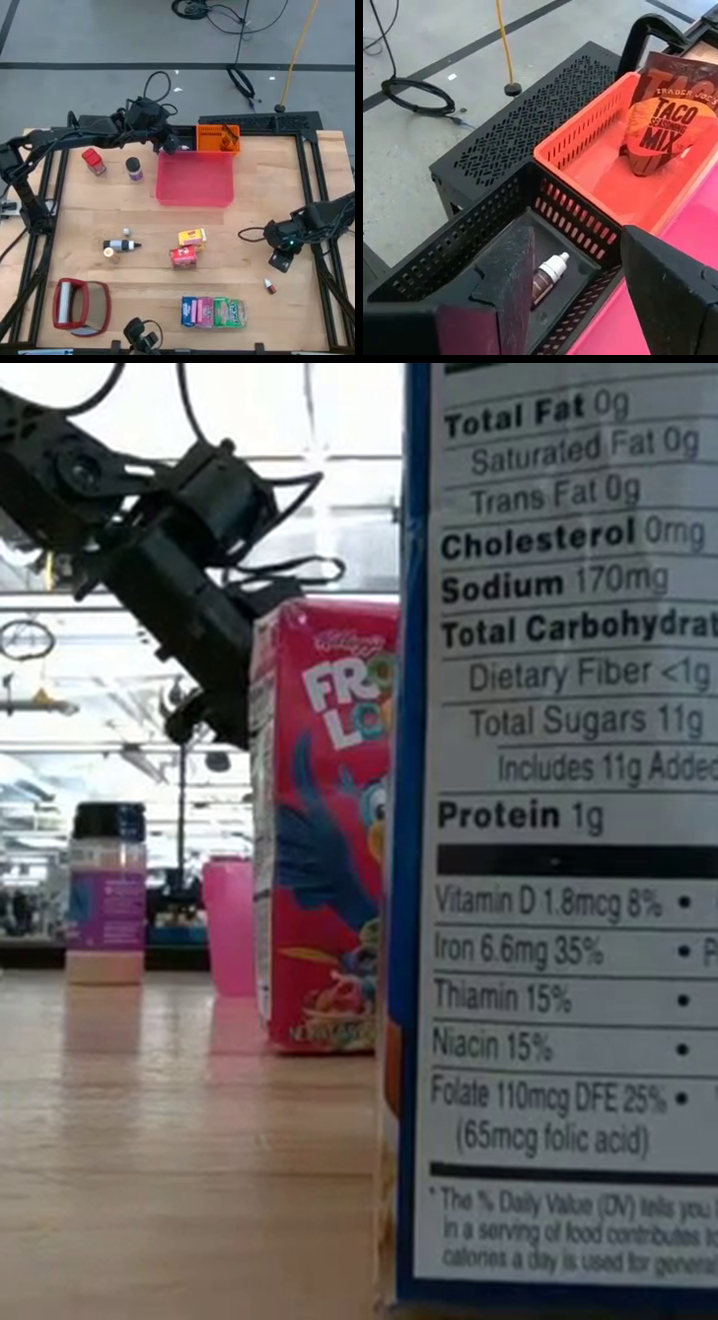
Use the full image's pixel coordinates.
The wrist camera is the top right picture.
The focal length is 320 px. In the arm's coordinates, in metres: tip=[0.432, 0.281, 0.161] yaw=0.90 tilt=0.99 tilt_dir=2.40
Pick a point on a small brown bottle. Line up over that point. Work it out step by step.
Small brown bottle: at (546, 278)
Where the gripper would land: (538, 332)
Offset right in the image ≈ 0.004 m
Offset up in the image ≈ 0.034 m
Image right, in the arm's axes = (cos(yaw), sin(yaw)) = (cos(0.90), sin(0.90)) = (0.622, 0.783)
Image up, in the arm's axes = (-sin(yaw), cos(yaw)) = (-0.783, 0.622)
Move = offset right · image right + offset up · image up = 0.004 · (0.622, 0.783) + 0.034 · (-0.783, 0.622) = (-0.024, 0.024) m
New position = tip + move = (0.432, 0.281) + (-0.024, 0.024) = (0.408, 0.305) m
Distance to move = √((-0.024)² + 0.024²) = 0.034 m
Lined up already (within 0.02 m)? 0.034 ≥ 0.02, so no
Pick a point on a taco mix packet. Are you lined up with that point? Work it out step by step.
Taco mix packet: at (671, 123)
Where the gripper would land: (538, 332)
Offset right in the image ≈ 0.107 m
Offset up in the image ≈ 0.154 m
Image right, in the arm's axes = (cos(yaw), sin(yaw)) = (cos(0.90), sin(0.90)) = (0.622, 0.783)
Image up, in the arm's axes = (-sin(yaw), cos(yaw)) = (-0.783, 0.622)
Move = offset right · image right + offset up · image up = 0.107 · (0.622, 0.783) + 0.154 · (-0.783, 0.622) = (-0.054, 0.180) m
New position = tip + move = (0.432, 0.281) + (-0.054, 0.180) = (0.378, 0.461) m
Distance to move = √((-0.054)² + 0.180²) = 0.188 m
Lined up (within 0.02 m)? 0.188 ≥ 0.02, so no
